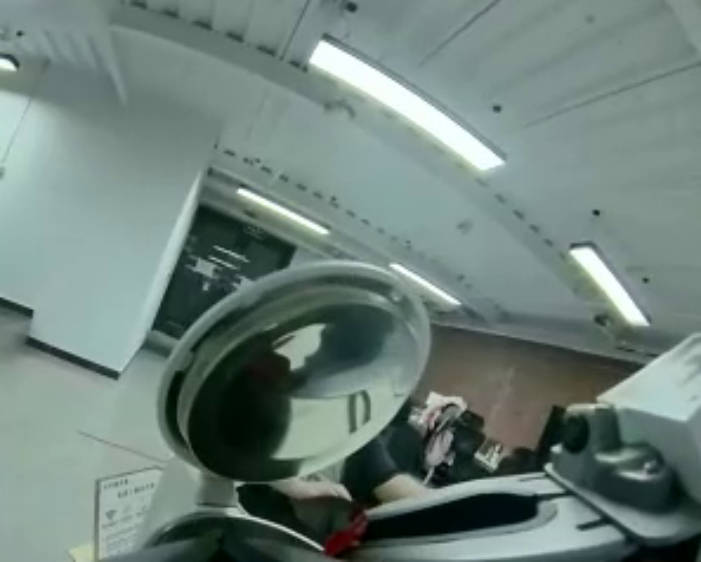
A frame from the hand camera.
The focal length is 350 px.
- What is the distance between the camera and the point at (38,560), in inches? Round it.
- 26 in
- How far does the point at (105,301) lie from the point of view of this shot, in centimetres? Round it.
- 291 cm
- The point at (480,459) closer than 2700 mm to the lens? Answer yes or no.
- no
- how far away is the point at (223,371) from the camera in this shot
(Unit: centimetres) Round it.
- 12 cm
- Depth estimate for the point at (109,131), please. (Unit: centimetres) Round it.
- 299 cm
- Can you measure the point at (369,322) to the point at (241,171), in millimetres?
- 4518 mm
